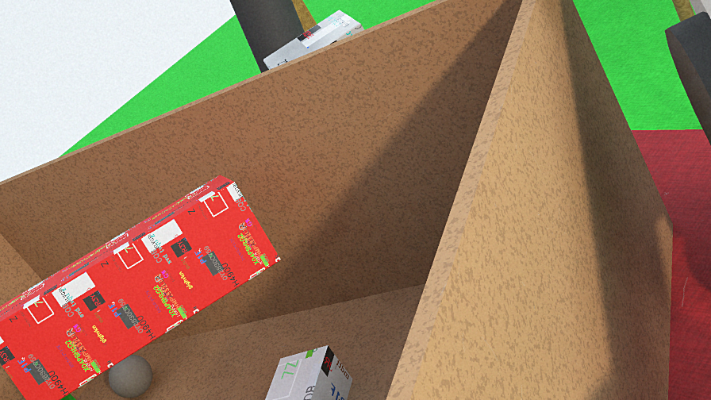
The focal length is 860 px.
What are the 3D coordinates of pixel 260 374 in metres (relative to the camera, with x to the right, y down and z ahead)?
(-0.080, 0.148, 0.730)

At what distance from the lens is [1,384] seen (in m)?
0.802

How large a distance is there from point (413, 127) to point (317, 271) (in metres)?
0.183

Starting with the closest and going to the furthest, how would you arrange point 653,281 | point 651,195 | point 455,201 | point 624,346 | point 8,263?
point 455,201, point 624,346, point 653,281, point 651,195, point 8,263

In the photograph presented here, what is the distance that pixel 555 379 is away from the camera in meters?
0.362

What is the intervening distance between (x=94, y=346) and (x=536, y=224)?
0.346m

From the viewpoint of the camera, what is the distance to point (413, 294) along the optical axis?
70.8cm

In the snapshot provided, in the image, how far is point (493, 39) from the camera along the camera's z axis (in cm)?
55.8

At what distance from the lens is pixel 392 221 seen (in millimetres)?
680

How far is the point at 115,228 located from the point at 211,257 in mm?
207

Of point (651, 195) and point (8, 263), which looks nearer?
point (651, 195)

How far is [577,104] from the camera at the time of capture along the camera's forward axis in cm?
48.9

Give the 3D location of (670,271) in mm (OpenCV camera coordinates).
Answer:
(209, 48, 573)

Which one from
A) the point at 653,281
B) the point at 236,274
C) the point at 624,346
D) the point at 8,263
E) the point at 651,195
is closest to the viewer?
the point at 624,346

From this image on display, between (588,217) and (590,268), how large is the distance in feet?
0.102

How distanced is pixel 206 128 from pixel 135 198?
118 mm

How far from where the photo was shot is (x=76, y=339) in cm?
59.2

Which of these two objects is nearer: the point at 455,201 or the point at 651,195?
the point at 455,201

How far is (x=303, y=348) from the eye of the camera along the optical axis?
72.9cm

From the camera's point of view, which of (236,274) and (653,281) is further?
(236,274)

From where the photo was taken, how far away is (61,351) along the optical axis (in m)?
0.590

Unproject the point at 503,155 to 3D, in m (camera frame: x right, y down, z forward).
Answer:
(0.064, -0.019, 0.375)

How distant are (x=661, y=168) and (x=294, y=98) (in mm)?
292
